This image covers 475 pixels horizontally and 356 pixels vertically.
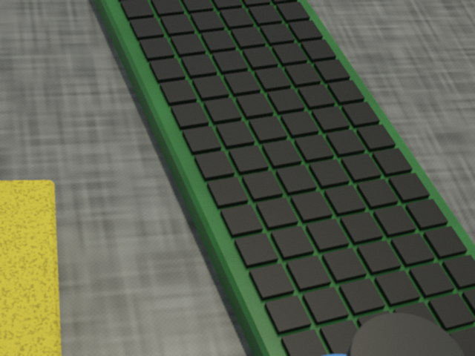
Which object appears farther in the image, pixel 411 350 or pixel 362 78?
pixel 362 78

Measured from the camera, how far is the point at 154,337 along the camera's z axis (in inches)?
16.27

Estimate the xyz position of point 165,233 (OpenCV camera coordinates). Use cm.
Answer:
(-3.6, 2.8, 45.6)

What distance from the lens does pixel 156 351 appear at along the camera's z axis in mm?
408

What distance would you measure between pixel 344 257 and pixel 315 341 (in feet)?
0.170

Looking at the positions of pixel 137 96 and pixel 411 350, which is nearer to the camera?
pixel 411 350

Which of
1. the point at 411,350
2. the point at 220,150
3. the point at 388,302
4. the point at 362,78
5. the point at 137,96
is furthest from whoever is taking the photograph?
the point at 362,78

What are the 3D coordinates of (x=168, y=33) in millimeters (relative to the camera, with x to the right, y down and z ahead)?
(-41, -84, 540)

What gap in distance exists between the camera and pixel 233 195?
0.457 m

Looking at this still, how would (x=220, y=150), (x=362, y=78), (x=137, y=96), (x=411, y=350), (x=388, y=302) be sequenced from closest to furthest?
(x=411, y=350) → (x=388, y=302) → (x=220, y=150) → (x=137, y=96) → (x=362, y=78)

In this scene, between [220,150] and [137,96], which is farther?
[137,96]

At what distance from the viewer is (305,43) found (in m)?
0.552

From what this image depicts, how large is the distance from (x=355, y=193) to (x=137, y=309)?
0.418ft

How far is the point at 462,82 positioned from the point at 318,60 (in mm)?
98

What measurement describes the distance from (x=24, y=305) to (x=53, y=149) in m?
0.121

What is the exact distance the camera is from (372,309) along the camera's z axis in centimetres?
42.3

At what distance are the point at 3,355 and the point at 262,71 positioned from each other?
0.234 metres

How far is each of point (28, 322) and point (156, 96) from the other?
168mm

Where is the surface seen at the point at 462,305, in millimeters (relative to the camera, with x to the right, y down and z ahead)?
(105, 59, 431)

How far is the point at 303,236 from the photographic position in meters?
0.446

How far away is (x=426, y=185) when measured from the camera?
1.600 feet

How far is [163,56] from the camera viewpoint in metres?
0.524

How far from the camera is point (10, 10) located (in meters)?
0.558
